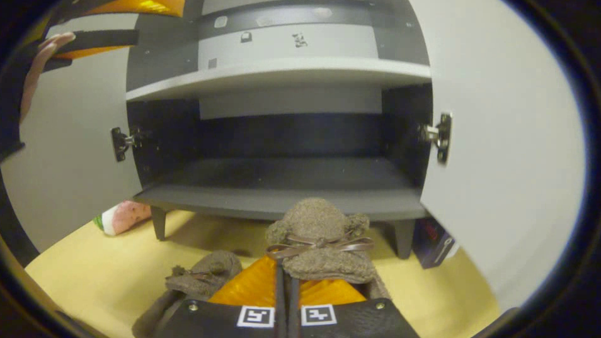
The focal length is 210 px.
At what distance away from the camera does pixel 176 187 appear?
301 millimetres

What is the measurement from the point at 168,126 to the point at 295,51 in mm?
366

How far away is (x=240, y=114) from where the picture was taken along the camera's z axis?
1.536 ft

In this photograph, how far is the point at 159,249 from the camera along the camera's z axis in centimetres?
29.5

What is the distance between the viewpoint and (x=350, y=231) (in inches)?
5.50

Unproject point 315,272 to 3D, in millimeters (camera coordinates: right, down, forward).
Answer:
(10, 66, 99)

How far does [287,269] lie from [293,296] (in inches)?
0.93

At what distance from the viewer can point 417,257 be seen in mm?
277

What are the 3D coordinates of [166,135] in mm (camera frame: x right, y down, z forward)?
(-280, -80, 351)

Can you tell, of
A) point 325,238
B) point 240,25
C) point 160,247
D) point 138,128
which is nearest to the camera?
point 325,238

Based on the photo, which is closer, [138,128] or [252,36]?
[138,128]

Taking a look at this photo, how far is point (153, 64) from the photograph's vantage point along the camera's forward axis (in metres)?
0.280

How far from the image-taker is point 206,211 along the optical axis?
0.248 m

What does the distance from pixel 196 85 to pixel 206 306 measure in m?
0.299

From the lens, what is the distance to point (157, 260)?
0.868 ft

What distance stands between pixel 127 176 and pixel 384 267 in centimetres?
45.4

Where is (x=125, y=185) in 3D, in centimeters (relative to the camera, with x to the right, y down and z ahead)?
(-28.0, 3.0, 23.2)

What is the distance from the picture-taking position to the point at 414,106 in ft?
0.873

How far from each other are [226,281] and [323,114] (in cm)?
42.1

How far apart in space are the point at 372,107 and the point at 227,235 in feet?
1.492

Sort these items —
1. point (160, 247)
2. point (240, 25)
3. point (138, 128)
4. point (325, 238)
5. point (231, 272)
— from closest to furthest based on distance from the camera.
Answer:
point (325, 238), point (231, 272), point (138, 128), point (160, 247), point (240, 25)

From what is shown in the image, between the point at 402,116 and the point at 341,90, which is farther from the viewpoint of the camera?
the point at 341,90

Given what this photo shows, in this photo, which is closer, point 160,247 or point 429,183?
point 429,183
